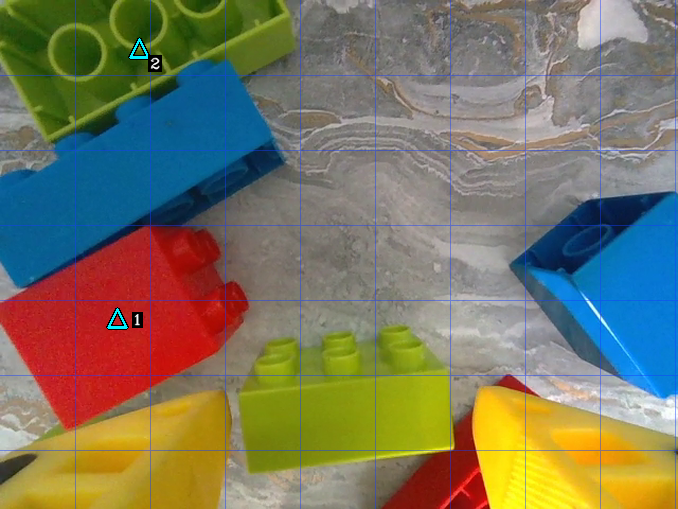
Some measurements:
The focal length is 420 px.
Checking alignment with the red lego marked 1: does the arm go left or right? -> Left
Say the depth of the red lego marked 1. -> 0.089 m
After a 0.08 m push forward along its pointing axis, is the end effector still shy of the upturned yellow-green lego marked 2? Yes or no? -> No
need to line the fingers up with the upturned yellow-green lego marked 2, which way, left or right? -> Left
